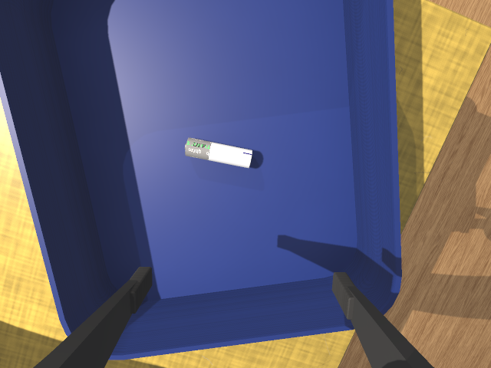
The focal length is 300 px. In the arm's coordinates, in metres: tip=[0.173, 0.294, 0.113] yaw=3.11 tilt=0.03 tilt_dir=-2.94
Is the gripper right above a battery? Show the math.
Battery: pixel (218, 152)
Going straight down, the gripper lands at: (239, 214)
Error right in the picture ~ -0.018 m
Error up in the picture ~ 0.051 m
Picture right, in the arm's axes = (cos(yaw), sin(yaw)) = (cos(3.11), sin(3.11)) = (-1.000, 0.032)
Picture up, in the arm's axes = (-sin(yaw), cos(yaw)) = (-0.032, -1.000)
Move = error right * picture right + error up * picture up = -0.018 * (-1.000, 0.032) + 0.051 * (-0.032, -1.000) = (0.016, -0.052) m
Target = tip + move = (0.173, 0.294) + (0.016, -0.052) = (0.189, 0.242) m
Length of the move = sqrt(0.016**2 + (-0.052)**2) = 0.054 m
Lined up (within 0.02 m)? 0.054 >= 0.02, so no
